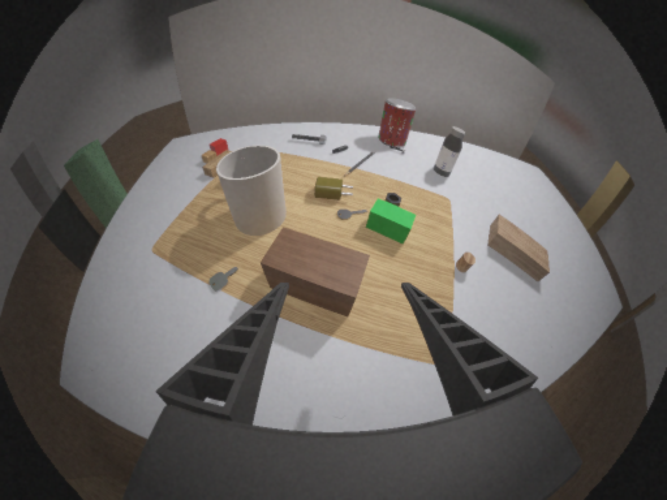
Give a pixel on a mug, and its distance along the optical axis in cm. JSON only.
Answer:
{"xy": [257, 192], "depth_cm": 23.7}

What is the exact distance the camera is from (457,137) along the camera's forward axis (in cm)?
35.3

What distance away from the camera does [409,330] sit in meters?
0.232

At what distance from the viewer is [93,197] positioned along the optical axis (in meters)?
0.722

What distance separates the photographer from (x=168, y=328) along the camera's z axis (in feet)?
0.671

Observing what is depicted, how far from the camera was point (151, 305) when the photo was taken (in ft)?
0.712

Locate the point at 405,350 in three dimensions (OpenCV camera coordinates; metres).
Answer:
(0.080, 0.112, 0.217)

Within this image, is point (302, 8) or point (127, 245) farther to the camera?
point (302, 8)

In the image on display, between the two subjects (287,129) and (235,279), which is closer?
(235,279)

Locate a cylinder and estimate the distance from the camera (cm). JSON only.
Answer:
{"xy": [465, 262], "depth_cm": 26.8}

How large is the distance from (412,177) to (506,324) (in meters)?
0.321

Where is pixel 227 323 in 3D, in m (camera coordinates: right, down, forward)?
(-0.121, 0.084, 0.221)

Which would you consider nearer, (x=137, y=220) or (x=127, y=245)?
(x=127, y=245)

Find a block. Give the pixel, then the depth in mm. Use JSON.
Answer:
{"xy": [315, 270], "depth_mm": 207}

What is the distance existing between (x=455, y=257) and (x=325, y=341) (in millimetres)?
227

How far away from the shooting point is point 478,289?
0.268 meters

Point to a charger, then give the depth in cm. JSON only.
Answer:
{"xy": [330, 188], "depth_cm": 32.8}

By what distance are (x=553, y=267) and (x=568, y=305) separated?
0.092m

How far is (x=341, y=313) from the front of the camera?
0.234m

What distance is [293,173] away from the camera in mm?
385

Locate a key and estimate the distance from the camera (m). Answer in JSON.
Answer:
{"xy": [222, 279], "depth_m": 0.248}

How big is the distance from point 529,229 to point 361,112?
61.9cm
